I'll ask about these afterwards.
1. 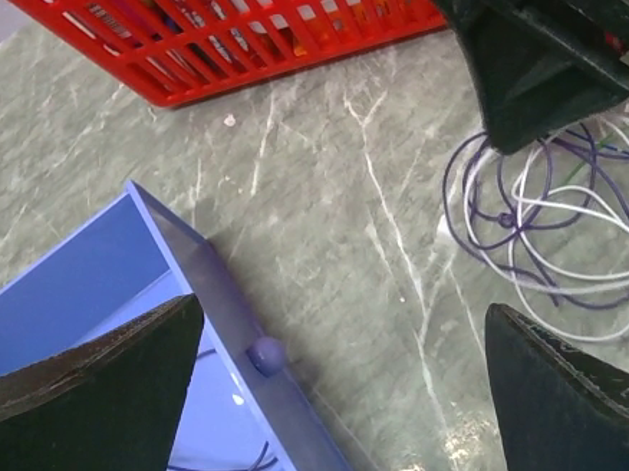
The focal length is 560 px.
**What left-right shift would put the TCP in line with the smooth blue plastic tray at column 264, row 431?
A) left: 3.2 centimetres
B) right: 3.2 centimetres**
A) left: 3.2 centimetres

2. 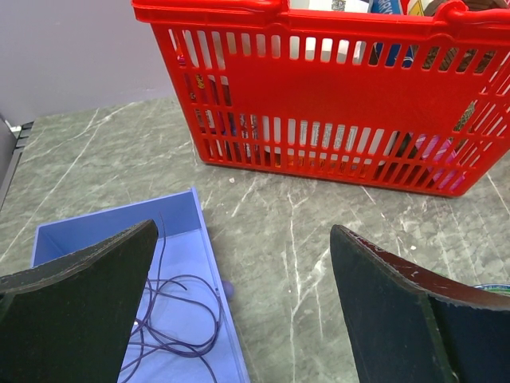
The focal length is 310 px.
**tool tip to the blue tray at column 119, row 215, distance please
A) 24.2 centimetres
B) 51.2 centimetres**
A) 24.2 centimetres

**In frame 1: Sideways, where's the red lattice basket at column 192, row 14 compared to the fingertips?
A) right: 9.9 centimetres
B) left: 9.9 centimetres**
B) left: 9.9 centimetres

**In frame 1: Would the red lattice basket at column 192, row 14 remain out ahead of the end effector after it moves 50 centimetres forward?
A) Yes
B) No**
B) No

